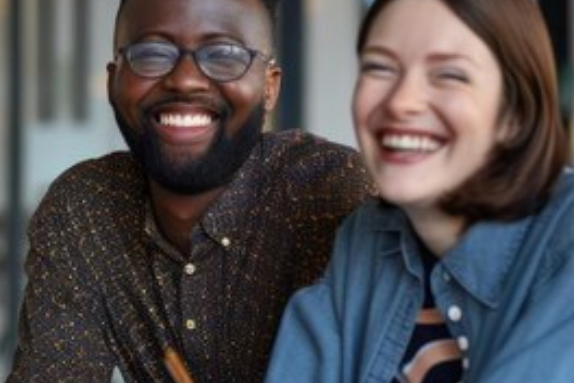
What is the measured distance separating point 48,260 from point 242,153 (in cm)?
29

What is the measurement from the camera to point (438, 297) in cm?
228

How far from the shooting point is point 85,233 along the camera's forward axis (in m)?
2.91

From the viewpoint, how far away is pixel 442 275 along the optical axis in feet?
7.44

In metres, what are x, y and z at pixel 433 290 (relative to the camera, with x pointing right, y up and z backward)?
(0.15, -0.10, -2.29)

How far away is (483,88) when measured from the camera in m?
2.20

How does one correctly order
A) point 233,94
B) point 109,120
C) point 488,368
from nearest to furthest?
point 488,368
point 233,94
point 109,120

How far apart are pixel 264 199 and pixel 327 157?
0.39 feet

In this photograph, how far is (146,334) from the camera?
2.88 m

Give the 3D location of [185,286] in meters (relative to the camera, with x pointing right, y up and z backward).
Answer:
(-0.13, -0.12, -2.85)

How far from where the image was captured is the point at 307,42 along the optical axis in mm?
7243

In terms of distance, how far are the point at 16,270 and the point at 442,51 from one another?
4.91 m

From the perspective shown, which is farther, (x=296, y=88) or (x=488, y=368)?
(x=296, y=88)

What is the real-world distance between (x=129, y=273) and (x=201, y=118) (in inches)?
9.3

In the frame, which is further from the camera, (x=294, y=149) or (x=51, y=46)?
(x=51, y=46)

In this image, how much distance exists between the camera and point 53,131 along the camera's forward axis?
7002 mm

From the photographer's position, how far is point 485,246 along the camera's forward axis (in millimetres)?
2229

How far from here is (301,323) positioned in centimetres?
244

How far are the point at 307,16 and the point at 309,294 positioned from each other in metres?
4.84

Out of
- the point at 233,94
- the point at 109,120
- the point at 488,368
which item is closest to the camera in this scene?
the point at 488,368

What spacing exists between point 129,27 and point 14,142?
419 centimetres

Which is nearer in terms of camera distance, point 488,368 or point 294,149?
point 488,368

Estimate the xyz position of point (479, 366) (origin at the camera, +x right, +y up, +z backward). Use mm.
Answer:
(191, -174, -2181)
